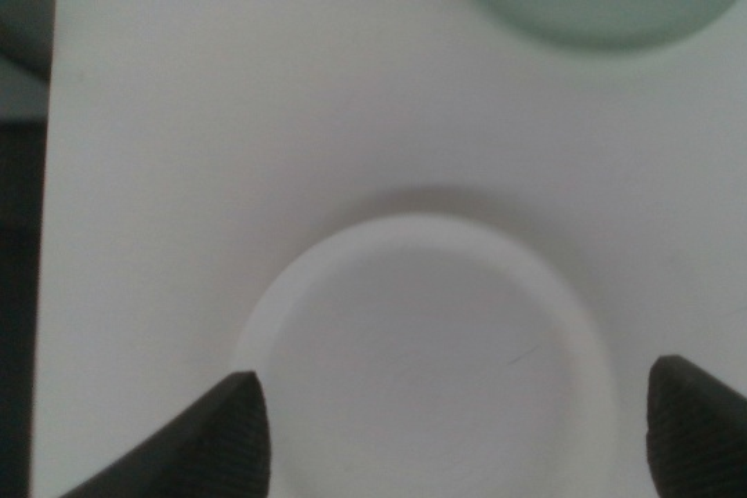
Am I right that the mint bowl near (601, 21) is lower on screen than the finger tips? Nope.
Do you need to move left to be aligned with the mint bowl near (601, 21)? Nope.
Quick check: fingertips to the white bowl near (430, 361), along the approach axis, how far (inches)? Looking down the gripper's axis, the fingertips are behind the white bowl near (430, 361) by 6.9 in.
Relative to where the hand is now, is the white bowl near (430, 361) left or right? The side of the gripper that the white bowl near (430, 361) is on is the left.
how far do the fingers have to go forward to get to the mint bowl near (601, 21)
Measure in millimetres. The gripper's remaining advance to be level with the mint bowl near (601, 21) is 265 mm.
